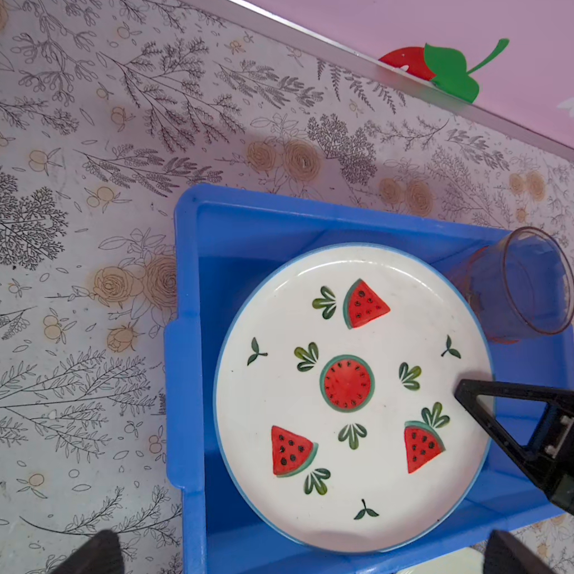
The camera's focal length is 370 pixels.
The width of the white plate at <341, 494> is 182 millimeters.
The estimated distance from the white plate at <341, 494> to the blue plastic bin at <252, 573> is 77 millimeters.
